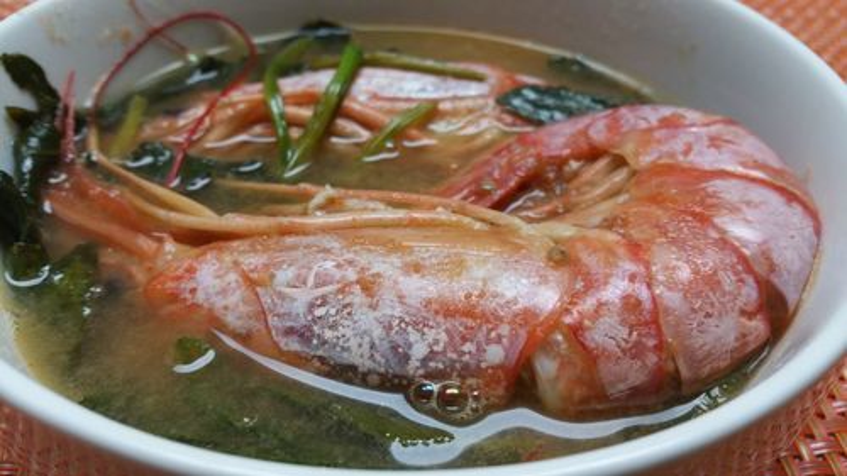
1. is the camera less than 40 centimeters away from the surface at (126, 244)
yes
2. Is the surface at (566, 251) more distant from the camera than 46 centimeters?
no
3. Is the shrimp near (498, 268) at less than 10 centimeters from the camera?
no
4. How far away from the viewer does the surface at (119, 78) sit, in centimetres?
31
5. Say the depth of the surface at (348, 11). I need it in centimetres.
33
